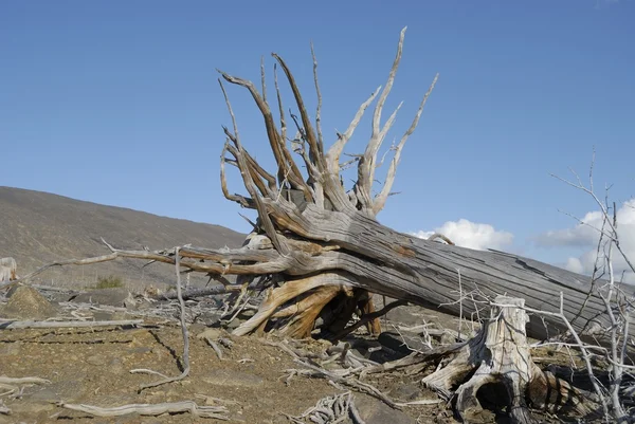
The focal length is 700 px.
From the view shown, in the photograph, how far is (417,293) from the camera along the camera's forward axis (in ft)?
24.7

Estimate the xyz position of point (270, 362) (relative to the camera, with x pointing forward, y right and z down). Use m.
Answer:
(6.54, -0.44, 1.41)

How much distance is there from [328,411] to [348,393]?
15.6 inches

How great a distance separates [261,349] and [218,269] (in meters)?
0.91

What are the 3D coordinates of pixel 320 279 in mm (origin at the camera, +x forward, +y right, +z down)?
(7875, 30, 764)

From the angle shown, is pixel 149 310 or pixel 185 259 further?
pixel 149 310

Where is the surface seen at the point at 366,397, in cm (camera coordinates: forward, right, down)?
(556, 39, 147)

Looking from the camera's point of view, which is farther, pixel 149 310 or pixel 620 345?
pixel 149 310

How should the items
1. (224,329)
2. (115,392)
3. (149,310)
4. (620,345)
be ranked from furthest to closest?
(149,310) → (224,329) → (620,345) → (115,392)

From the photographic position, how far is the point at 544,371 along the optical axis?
19.7 feet

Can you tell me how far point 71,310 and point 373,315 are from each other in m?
3.85

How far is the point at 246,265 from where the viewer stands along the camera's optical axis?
7227 millimetres

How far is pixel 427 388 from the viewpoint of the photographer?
5938 millimetres

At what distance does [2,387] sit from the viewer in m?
5.22

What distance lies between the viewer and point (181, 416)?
4887 millimetres

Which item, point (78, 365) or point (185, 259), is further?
point (185, 259)

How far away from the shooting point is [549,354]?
7.95m

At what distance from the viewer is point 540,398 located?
5707 millimetres

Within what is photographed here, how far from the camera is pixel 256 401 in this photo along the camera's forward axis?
539cm

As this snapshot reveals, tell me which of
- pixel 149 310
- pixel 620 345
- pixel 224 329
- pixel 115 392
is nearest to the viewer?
pixel 115 392

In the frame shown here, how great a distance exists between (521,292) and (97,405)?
13.6 feet

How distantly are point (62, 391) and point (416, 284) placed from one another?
380 cm

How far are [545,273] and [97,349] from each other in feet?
14.2
